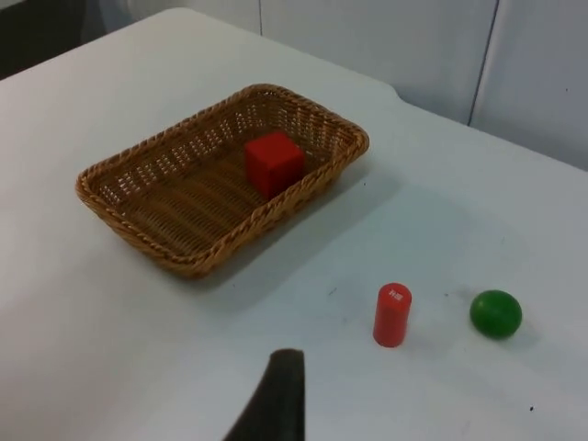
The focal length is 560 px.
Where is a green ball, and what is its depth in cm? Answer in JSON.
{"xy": [496, 313], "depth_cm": 49.1}
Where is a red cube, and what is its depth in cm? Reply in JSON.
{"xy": [274, 163], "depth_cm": 59.7}
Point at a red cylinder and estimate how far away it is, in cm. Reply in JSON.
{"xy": [392, 315], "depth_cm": 47.4}
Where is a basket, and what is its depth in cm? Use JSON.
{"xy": [185, 258], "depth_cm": 50.8}
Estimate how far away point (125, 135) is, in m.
0.747
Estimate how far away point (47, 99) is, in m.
0.816
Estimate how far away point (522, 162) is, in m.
0.704
